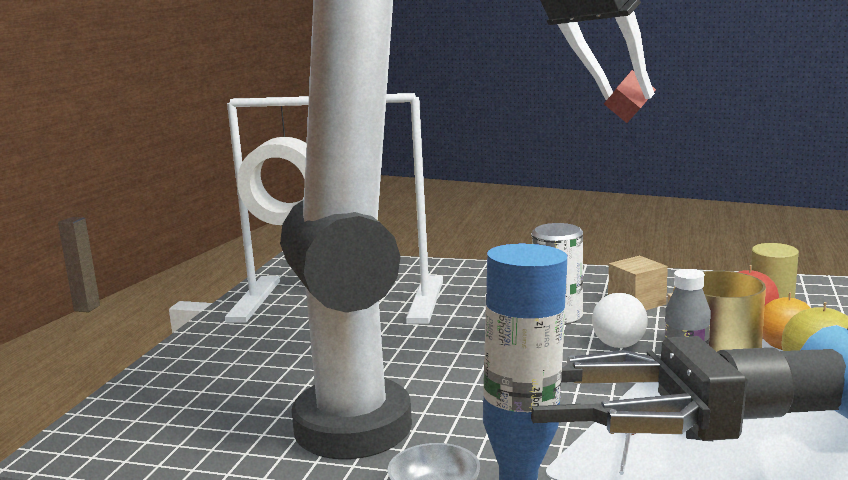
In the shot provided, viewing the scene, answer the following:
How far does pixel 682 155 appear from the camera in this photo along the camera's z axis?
429.1 cm

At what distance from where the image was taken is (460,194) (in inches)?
182.14

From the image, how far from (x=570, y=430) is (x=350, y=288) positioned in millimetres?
276

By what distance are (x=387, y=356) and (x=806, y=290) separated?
1.950ft

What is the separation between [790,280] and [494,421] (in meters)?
0.645

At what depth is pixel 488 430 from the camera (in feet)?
2.310

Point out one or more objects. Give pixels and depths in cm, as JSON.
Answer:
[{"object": "block", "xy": [627, 98], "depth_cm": 94.0}]

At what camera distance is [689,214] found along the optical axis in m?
4.088

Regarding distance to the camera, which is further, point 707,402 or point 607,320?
point 607,320

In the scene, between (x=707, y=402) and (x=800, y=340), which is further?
(x=800, y=340)

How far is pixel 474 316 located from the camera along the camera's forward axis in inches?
48.22

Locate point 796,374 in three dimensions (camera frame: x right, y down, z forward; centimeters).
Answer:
(29.5, 10.7, 71.8)

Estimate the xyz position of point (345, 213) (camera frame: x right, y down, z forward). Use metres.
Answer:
(-0.073, -0.025, 0.843)

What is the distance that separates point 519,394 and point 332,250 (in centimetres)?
24.3

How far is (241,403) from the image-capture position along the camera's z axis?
40.11 inches

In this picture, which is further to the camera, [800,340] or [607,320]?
[607,320]

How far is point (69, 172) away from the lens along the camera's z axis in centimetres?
324.0

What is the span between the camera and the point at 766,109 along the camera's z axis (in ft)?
13.303
